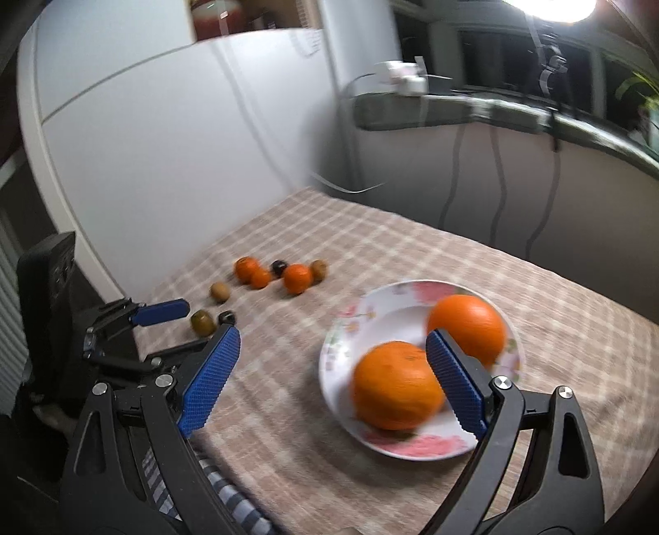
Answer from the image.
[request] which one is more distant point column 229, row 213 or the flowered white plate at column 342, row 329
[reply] Point column 229, row 213.
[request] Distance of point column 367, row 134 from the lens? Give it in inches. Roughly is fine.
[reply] 22in.
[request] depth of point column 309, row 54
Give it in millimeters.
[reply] 440mm.
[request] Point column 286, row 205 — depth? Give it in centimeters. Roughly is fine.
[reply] 53cm.
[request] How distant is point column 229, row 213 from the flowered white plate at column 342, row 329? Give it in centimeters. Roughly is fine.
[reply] 37cm.
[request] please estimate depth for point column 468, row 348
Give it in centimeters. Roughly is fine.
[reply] 16cm.
